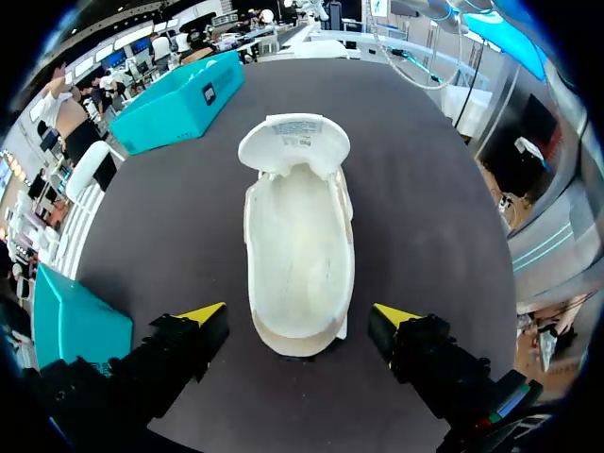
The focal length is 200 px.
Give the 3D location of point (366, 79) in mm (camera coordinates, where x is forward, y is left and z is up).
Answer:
(497, -221, 504)

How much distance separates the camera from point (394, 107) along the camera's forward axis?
1.321 feet

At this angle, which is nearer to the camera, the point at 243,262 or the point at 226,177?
the point at 243,262

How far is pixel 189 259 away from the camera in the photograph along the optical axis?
10.02 inches

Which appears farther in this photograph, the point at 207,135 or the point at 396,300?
the point at 207,135

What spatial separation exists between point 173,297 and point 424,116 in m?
0.657

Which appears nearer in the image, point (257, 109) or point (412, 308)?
point (412, 308)

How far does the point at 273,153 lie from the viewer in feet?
0.441

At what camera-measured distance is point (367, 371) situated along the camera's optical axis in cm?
17.6

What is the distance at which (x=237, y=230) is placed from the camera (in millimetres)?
269

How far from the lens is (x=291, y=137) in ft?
0.403

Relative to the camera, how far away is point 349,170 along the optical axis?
30.4 centimetres

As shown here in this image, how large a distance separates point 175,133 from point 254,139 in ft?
1.353

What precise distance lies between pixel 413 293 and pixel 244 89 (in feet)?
2.264

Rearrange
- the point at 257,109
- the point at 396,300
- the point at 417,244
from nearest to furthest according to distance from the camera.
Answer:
the point at 396,300 < the point at 417,244 < the point at 257,109

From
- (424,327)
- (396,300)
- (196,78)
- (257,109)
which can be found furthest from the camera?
(257,109)

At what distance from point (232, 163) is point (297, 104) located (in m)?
0.238

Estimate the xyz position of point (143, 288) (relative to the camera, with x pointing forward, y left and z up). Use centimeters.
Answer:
(23.6, 24.8, -9.1)

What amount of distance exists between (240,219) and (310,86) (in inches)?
18.36

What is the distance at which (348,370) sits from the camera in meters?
0.179

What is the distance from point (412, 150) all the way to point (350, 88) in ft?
0.987

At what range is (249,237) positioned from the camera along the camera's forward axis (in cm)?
14.1

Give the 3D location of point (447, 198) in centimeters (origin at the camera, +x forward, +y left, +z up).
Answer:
(26.8, -25.0, 5.5)
